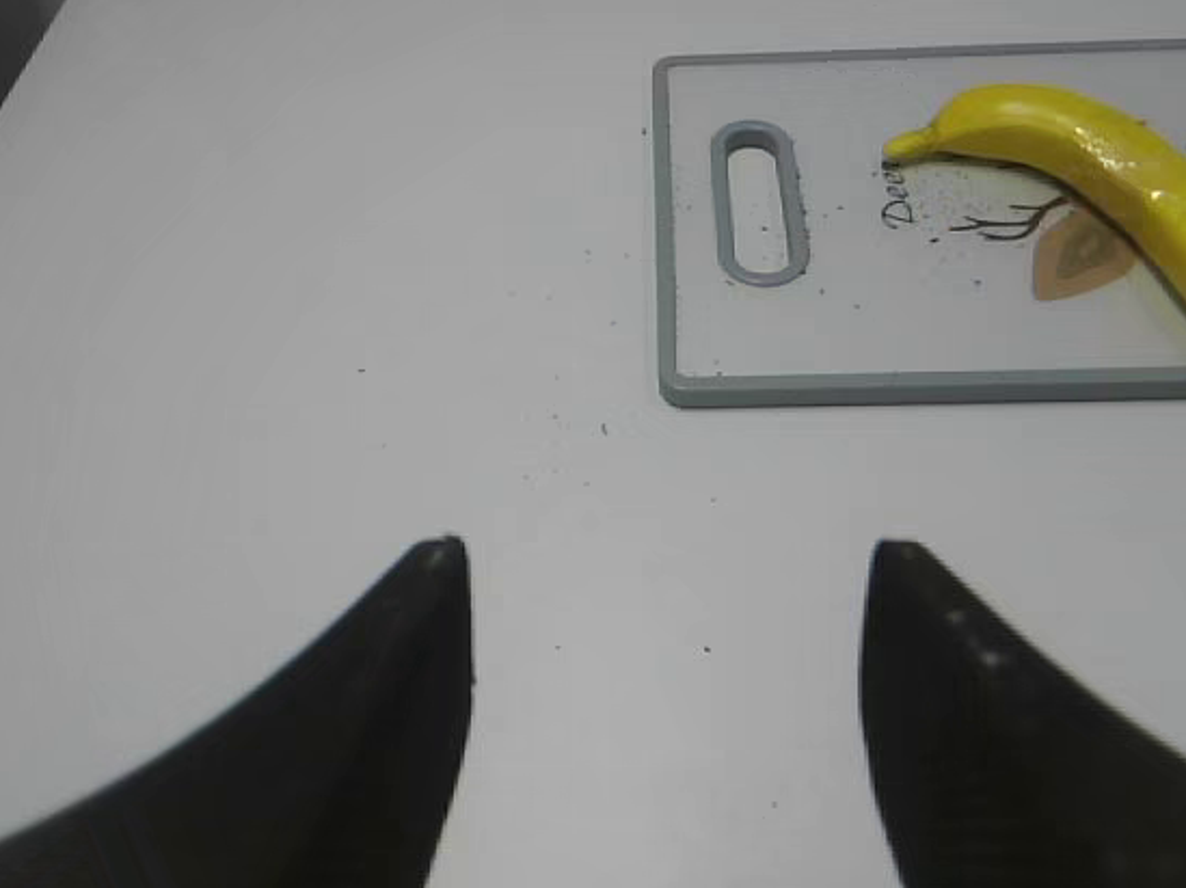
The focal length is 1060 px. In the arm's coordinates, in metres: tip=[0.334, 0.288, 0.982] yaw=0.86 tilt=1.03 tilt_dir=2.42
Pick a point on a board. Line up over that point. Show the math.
Board: at (923, 381)
Spot straight below the gripper: below the image
Error right in the image ≈ 0.108 m
Error up in the image ≈ 0.200 m
Image right, in the arm's axes = (cos(yaw), sin(yaw)) = (cos(0.86), sin(0.86)) = (0.652, 0.758)
Image up, in the arm's axes = (-sin(yaw), cos(yaw)) = (-0.758, 0.652)
Move = error right × image right + error up × image up = 0.108 × (0.652, 0.758) + 0.200 × (-0.758, 0.652) = (-0.081, 0.212) m
Goal = tip + move = (0.334, 0.288) + (-0.081, 0.212) = (0.253, 0.500) m
Distance to move = √((-0.081)² + 0.212²) = 0.227 m
Lined up already (within 0.02 m)? 0.227 ≥ 0.02, so no
